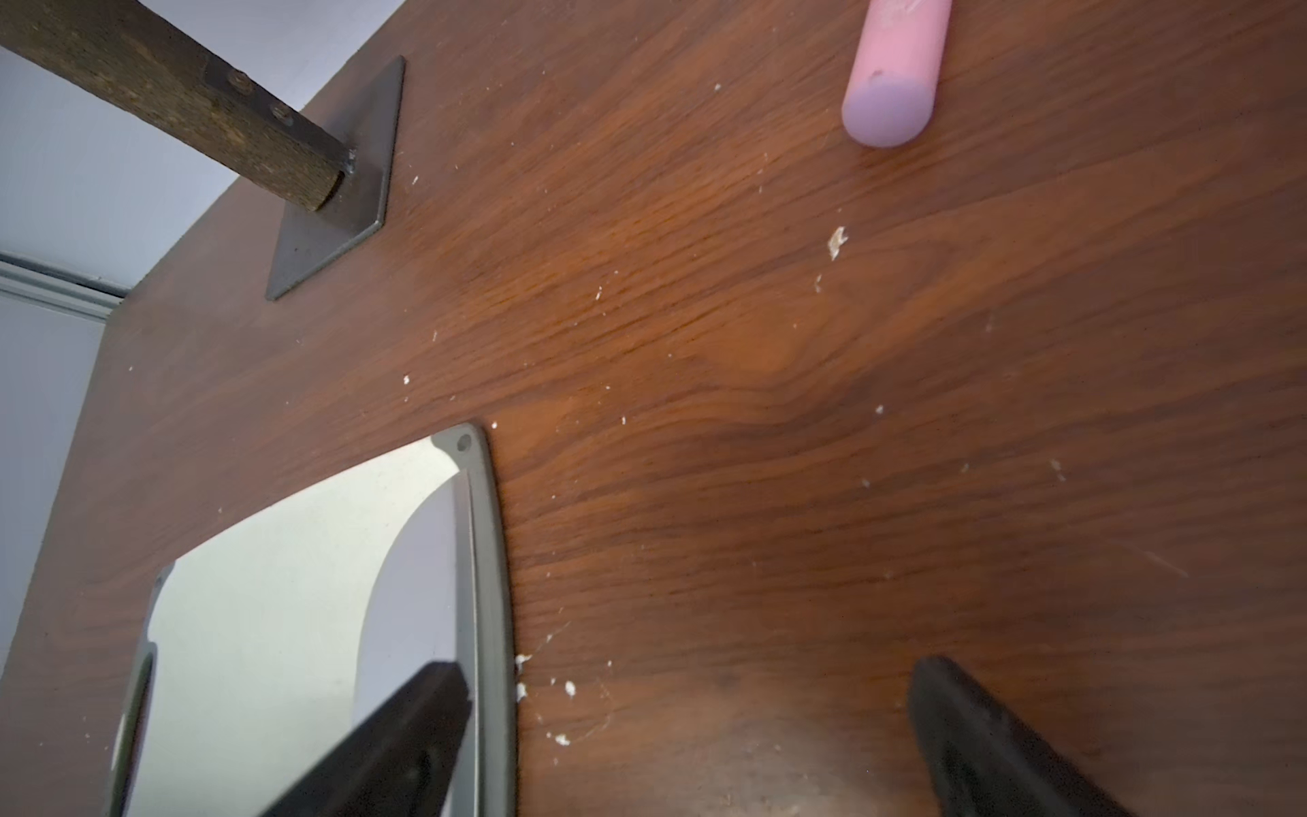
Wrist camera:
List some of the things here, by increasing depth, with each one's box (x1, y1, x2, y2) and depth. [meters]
1. pink cylinder: [842, 0, 952, 148]; 0.137 m
2. white cutting board: [128, 438, 457, 817]; 0.258 m
3. wooden pole stand: [0, 0, 404, 300]; 0.343 m

